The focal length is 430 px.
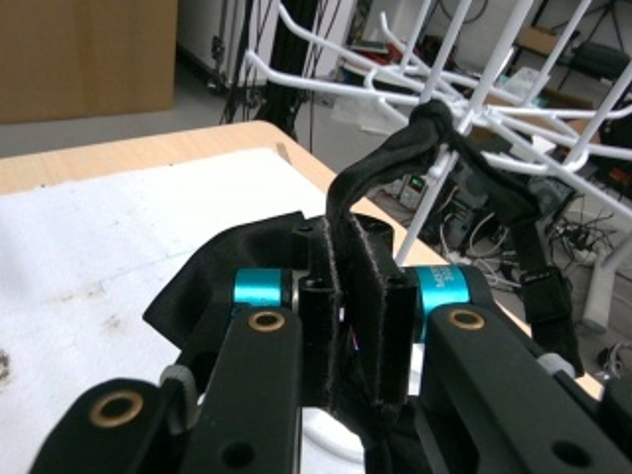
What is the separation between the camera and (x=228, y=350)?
6.3 centimetres

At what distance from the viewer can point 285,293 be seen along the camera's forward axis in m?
0.083

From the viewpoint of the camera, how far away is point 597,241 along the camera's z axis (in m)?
1.879

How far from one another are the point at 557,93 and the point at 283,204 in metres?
2.555

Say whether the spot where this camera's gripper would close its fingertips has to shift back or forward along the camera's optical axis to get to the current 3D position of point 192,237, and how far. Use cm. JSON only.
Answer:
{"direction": "forward", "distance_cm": 27.6}

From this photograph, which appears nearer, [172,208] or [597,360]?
[172,208]

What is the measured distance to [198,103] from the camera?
2.139 m

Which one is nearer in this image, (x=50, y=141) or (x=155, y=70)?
(x=50, y=141)

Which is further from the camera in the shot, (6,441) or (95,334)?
(95,334)

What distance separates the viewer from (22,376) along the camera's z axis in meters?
0.257

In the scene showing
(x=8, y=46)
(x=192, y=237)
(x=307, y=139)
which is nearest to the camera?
(x=192, y=237)

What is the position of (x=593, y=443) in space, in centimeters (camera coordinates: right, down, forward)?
(3.0, 2.2, 4.8)

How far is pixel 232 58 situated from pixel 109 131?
671 millimetres

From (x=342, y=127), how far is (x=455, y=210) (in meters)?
0.993

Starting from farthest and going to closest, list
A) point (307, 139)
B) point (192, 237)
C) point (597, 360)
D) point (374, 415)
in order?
point (307, 139) → point (597, 360) → point (192, 237) → point (374, 415)

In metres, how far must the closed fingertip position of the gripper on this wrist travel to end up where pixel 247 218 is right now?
0.327

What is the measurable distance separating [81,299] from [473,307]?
311mm

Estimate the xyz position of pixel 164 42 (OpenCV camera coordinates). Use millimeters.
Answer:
(-641, -825, 1778)

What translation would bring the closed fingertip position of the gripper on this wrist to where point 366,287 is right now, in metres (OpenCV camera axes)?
(0.007, 0.004, -0.026)

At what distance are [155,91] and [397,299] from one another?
81.69 inches

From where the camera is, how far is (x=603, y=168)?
8.232 ft

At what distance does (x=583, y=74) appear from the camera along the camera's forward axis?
8.441 ft

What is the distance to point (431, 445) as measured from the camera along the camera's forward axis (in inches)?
2.82

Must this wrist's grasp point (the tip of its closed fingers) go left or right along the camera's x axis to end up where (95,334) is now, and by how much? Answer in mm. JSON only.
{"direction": "left", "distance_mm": 157}

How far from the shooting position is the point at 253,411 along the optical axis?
0.052m

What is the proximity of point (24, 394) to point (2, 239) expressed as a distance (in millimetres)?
148

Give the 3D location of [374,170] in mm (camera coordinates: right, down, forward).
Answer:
(17, -20, 128)
